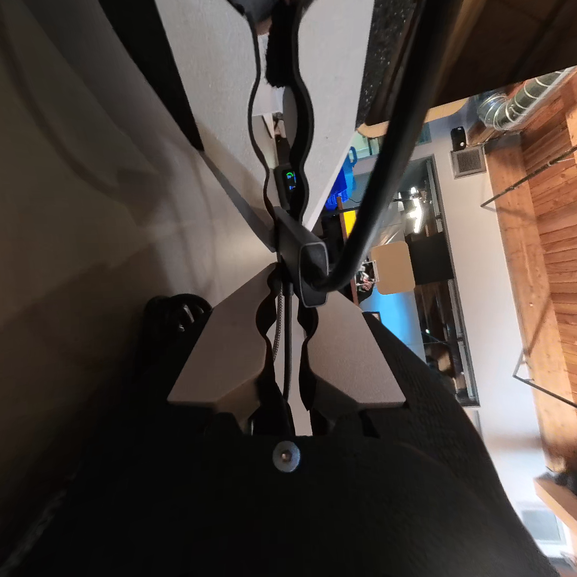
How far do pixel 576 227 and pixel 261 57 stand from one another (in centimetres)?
412.6

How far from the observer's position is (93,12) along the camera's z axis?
0.103 meters

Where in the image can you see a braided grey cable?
[277, 331]

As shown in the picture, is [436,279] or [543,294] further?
[543,294]

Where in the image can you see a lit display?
(291, 182)

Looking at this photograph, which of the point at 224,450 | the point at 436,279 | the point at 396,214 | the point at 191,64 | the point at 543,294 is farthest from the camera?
the point at 543,294

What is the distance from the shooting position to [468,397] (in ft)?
11.513

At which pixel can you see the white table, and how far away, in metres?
[78, 218], 0.083 metres

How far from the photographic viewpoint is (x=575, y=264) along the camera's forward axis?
9.146 ft

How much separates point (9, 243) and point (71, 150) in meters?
0.041

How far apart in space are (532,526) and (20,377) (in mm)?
5587

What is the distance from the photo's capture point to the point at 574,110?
2.185 metres

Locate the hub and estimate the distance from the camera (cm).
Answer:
(299, 246), 8.3 cm

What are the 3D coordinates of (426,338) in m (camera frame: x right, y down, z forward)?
(2.088, 0.750, 3.653)

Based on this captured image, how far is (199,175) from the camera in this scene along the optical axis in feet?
0.556

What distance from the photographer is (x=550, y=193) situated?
9.668 feet

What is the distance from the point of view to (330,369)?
7.3 cm

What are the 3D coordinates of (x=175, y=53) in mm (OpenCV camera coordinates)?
(-33, -68, 71)

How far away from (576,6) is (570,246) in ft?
12.061

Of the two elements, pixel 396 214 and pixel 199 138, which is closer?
pixel 199 138

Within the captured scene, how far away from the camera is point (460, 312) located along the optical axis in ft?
11.496
